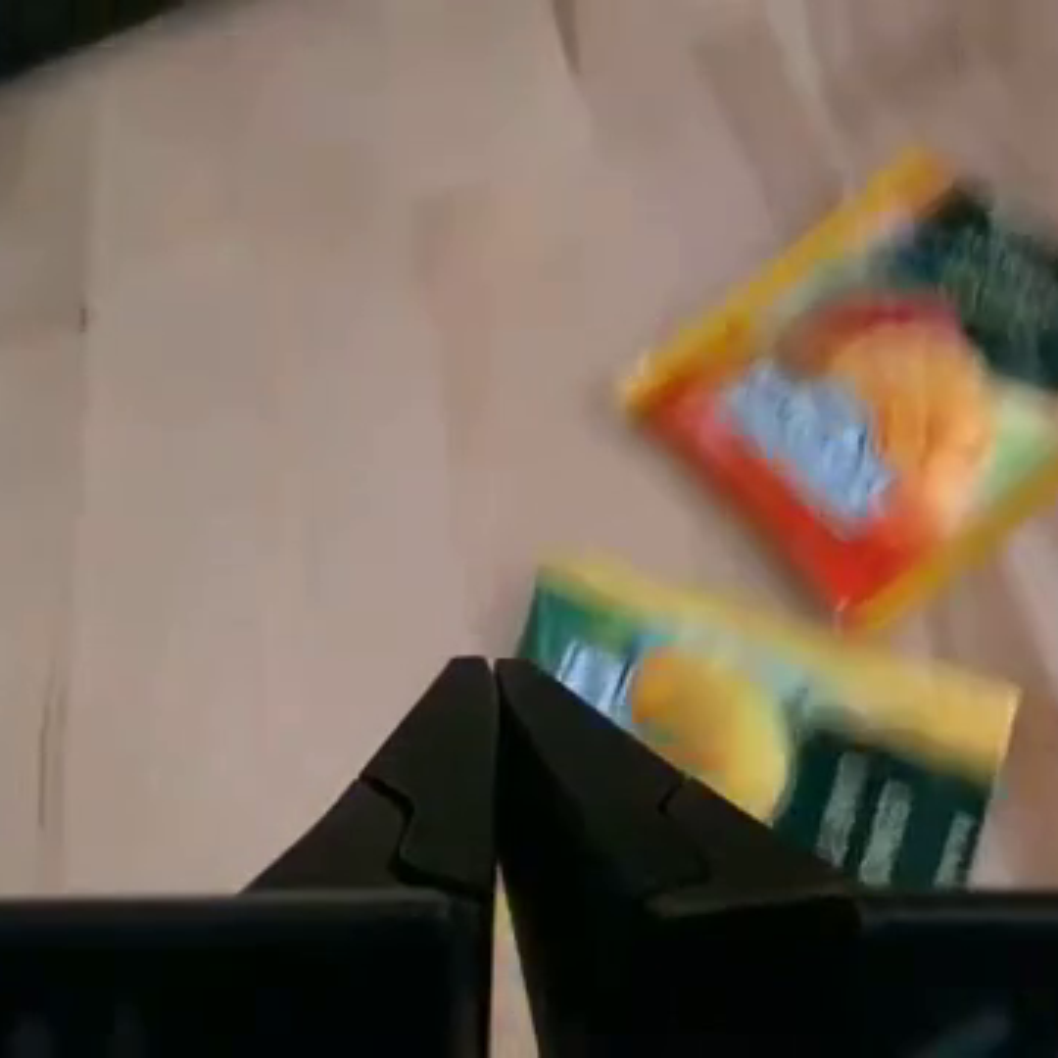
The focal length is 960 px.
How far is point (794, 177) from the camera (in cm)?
19.7
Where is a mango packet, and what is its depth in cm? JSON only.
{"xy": [930, 368], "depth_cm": 16.8}
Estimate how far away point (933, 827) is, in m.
0.14
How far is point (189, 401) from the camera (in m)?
0.23
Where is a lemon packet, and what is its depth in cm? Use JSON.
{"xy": [844, 739], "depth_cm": 14.8}
